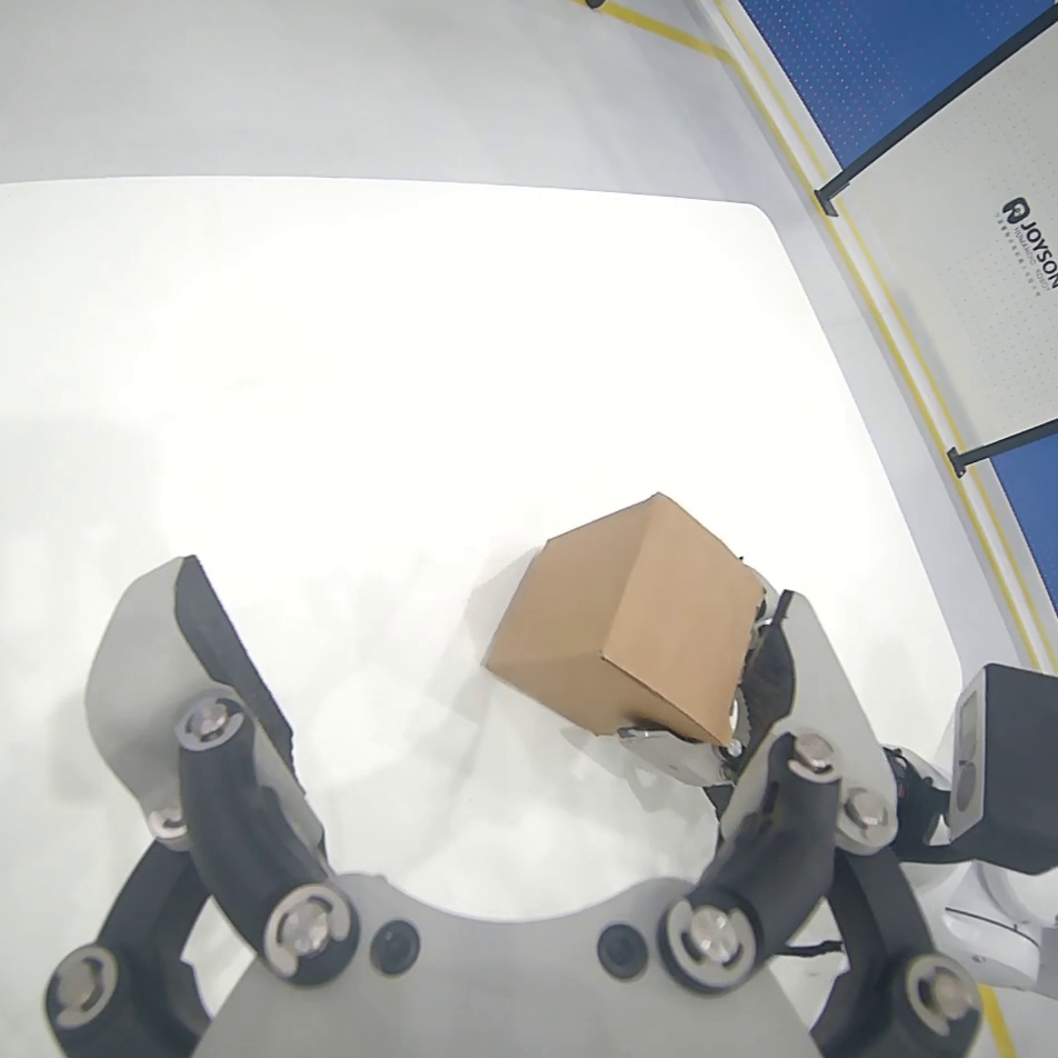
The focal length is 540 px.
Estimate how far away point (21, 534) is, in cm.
17.3
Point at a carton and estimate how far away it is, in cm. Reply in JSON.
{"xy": [626, 626], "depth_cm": 20.8}
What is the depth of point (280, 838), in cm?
6.6
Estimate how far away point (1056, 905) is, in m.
0.231
